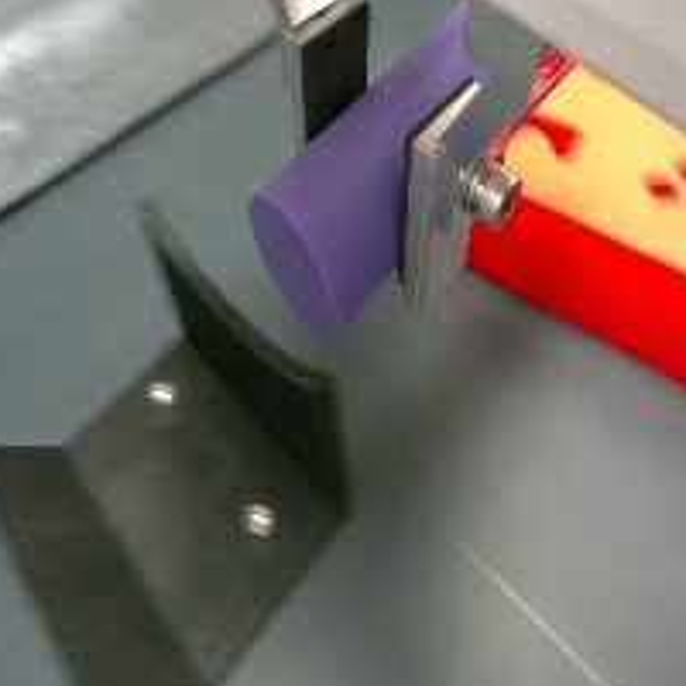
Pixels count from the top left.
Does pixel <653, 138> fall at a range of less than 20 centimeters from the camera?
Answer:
No
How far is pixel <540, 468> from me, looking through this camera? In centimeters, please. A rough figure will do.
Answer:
Somewhere near 24 centimeters.
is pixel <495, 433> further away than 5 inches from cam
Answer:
Yes
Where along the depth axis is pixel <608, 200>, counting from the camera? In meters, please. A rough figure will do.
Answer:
The camera is 0.25 meters from pixel <608, 200>.
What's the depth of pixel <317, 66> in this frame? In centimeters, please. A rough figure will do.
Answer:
Roughly 15 centimeters.
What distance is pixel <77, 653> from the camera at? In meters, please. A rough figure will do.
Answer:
About 0.18 meters.
